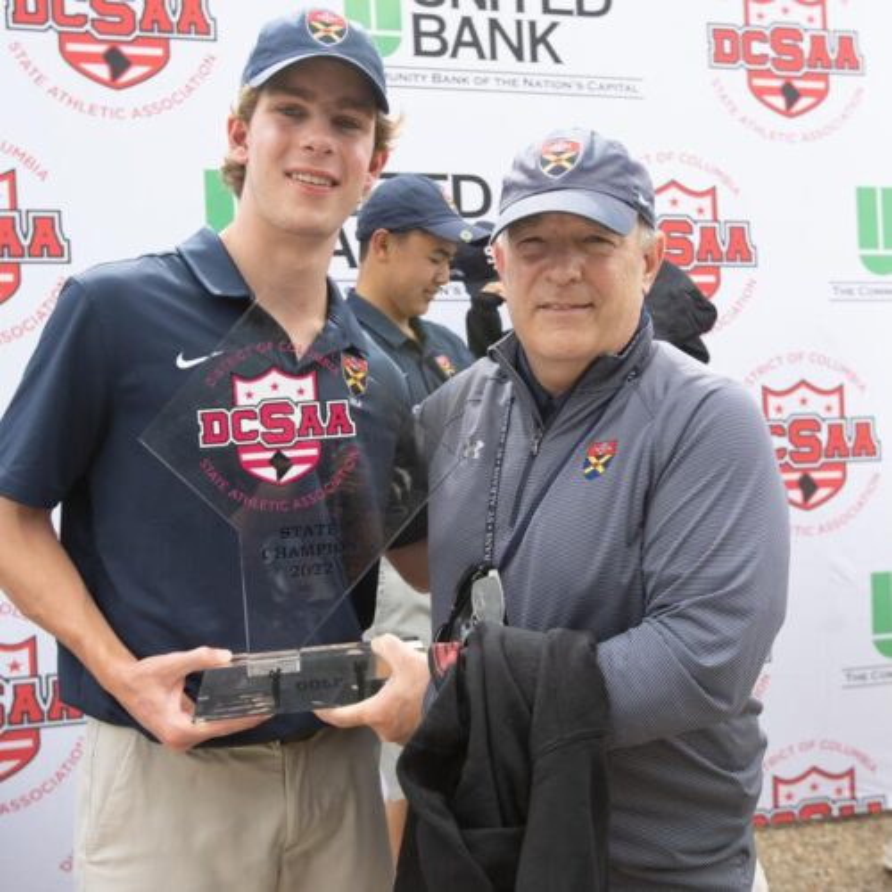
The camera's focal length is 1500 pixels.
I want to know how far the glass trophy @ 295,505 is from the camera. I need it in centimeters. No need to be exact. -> That's 151 cm.
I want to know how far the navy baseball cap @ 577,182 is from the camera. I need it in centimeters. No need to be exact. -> That's 152 cm.
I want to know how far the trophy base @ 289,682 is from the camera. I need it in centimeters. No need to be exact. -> That's 148 cm.
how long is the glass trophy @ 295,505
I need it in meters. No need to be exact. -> Looks like 0.40 m.
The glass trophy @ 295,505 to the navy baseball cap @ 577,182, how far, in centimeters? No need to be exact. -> I'd say 43 cm.
